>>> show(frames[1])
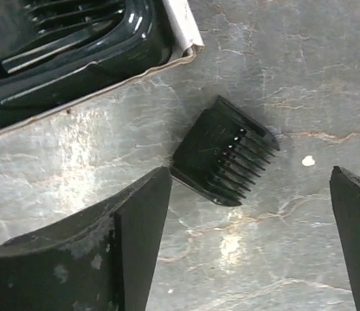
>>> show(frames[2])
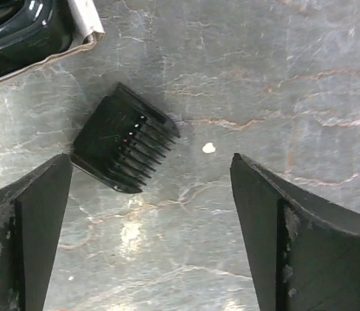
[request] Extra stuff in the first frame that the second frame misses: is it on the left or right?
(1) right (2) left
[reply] 2
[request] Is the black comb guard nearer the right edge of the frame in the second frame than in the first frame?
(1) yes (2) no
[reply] 2
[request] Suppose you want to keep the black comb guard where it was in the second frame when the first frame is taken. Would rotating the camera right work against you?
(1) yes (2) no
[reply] 2
